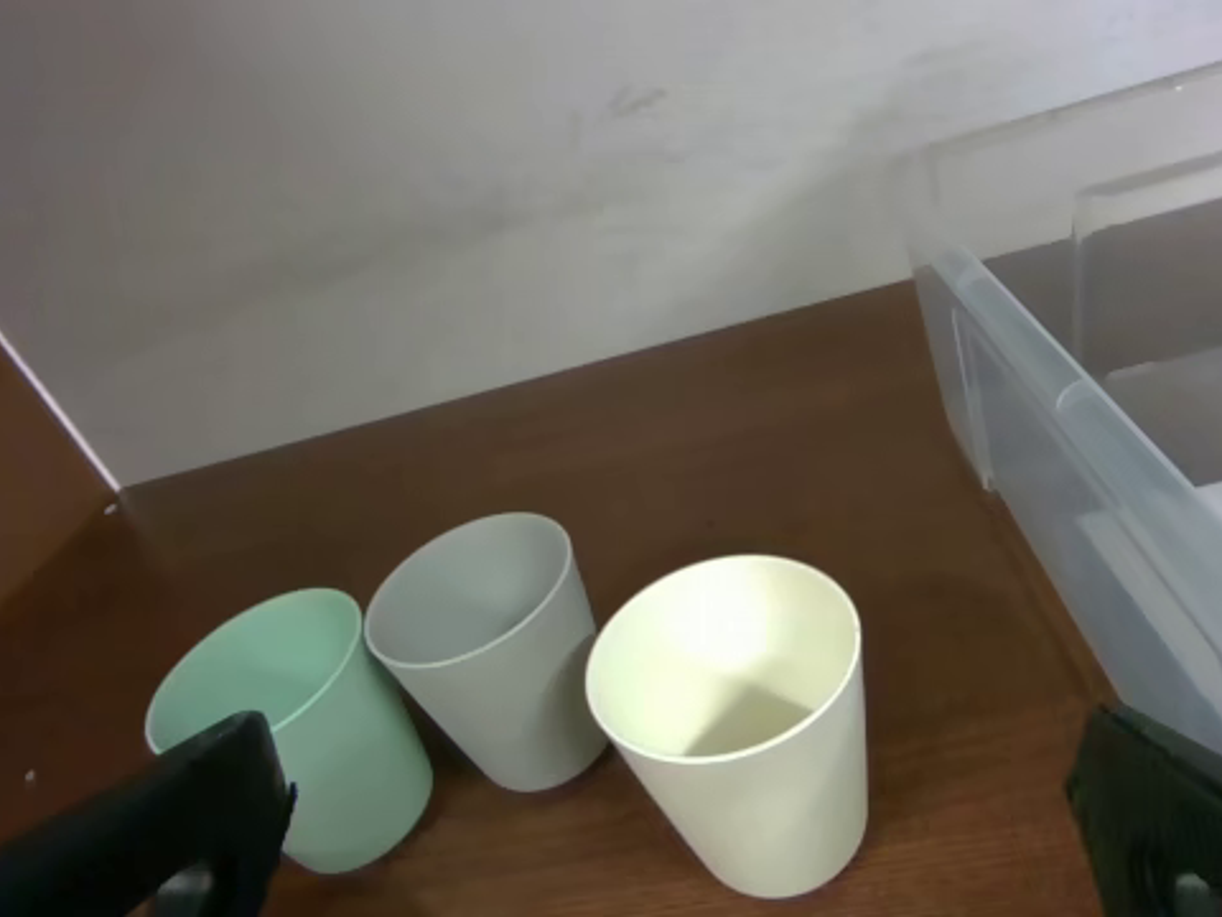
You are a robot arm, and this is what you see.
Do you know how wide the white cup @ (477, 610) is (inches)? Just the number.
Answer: 2.7
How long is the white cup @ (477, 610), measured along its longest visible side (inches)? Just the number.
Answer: 4.0
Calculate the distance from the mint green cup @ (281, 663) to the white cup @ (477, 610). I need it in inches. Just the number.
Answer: 3.1
